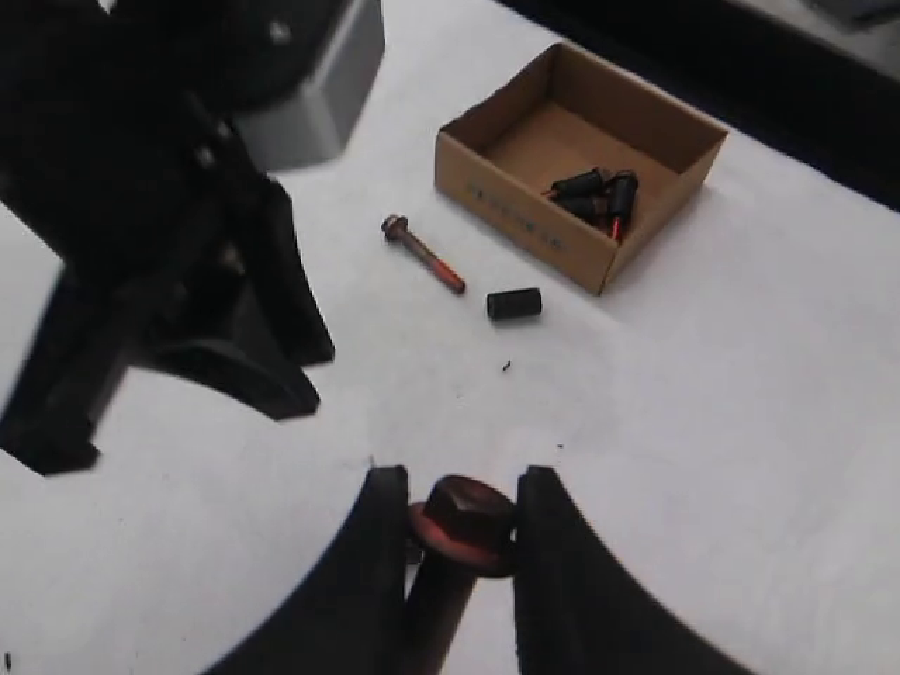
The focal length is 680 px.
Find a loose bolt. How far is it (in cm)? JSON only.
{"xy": [423, 253], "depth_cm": 47.8}
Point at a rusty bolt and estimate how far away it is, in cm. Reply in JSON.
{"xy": [463, 525], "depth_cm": 10.0}
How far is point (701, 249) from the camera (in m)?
0.511
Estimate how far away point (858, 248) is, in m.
0.524
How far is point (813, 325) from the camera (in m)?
0.480
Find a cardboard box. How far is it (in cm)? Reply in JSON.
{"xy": [495, 175], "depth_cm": 46.3}
